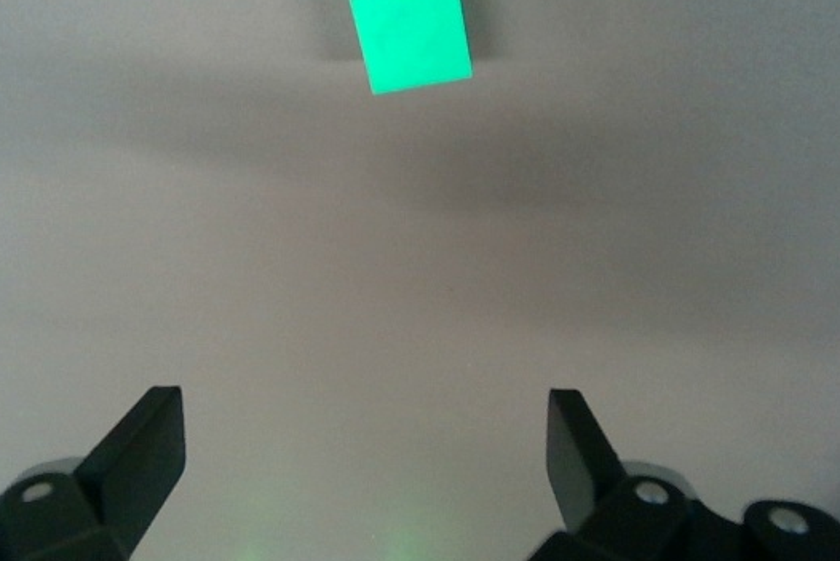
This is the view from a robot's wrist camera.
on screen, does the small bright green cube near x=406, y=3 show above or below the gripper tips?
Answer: above
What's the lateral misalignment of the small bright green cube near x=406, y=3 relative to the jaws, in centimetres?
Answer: right 1.1
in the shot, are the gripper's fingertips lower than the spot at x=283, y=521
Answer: no
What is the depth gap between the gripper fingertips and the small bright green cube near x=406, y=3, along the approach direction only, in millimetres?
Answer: 43
